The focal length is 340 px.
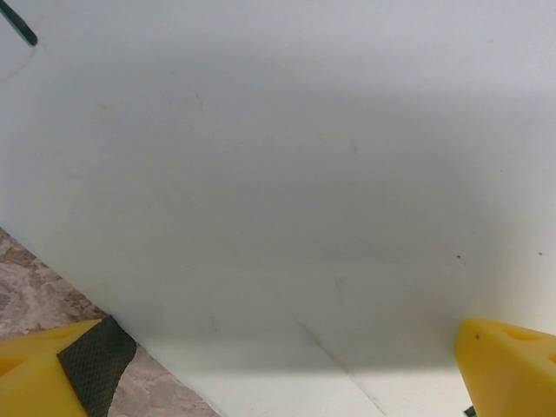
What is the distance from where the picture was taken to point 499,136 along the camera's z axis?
0.087m

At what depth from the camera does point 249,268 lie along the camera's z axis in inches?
3.57

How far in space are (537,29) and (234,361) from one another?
4.56 inches

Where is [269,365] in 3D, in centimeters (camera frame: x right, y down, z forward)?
(-0.4, 4.5, 9.7)

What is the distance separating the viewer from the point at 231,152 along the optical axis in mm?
82

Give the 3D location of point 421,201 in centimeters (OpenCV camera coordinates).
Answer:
(3.7, -0.2, 8.9)

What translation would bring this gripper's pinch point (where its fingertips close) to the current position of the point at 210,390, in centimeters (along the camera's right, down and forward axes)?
(-2.2, 1.8, 0.5)

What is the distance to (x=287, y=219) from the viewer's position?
8.6cm

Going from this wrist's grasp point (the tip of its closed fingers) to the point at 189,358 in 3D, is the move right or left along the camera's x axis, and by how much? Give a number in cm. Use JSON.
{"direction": "left", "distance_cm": 2.7}

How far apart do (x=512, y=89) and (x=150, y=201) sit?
0.310 feet

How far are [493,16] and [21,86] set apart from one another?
0.373ft

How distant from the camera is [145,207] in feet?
0.278

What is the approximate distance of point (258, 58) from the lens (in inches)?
3.10

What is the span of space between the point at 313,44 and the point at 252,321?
0.239ft

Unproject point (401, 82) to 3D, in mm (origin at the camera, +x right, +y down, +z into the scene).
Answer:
(29, -31, 83)

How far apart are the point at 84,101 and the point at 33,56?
0.048 feet

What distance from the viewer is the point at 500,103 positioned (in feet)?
0.279

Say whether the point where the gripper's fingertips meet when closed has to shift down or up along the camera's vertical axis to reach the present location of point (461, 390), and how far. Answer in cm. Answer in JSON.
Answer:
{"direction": "down", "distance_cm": 1.9}

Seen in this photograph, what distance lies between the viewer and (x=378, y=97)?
0.083 m

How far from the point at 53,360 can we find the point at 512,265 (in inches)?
4.48

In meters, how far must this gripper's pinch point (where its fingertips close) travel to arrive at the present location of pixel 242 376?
0.019

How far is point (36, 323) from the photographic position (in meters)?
0.092
